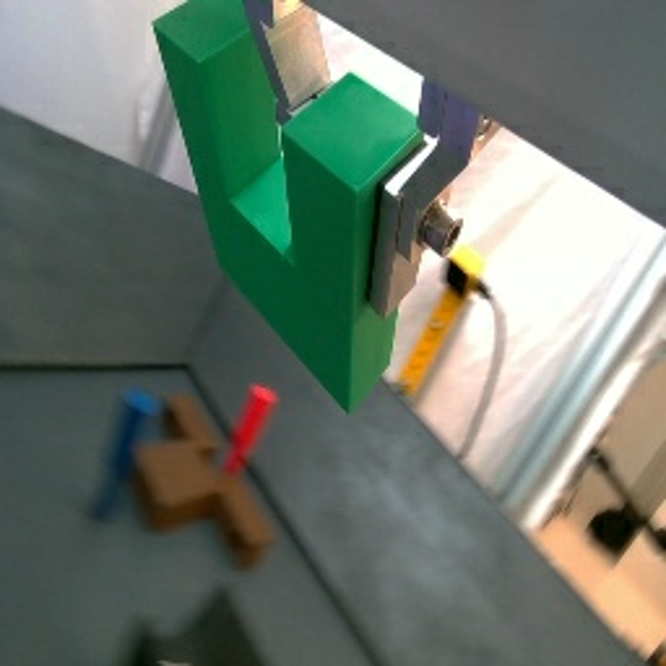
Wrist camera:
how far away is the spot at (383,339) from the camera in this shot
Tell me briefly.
The spot at (383,339) has a depth from the camera of 17 centimetres.
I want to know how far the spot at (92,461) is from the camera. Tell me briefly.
The depth of the spot at (92,461) is 40 centimetres.
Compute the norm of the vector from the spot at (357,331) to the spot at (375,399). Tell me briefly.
The estimated distance from the spot at (375,399) to the spot at (357,331) is 43 centimetres.
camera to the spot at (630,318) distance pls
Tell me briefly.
Along the camera's viewing axis, the spot at (630,318) is 47 centimetres out.
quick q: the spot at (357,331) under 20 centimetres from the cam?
yes
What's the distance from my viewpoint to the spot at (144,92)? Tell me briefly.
The spot at (144,92) has a depth from the camera of 100 centimetres.
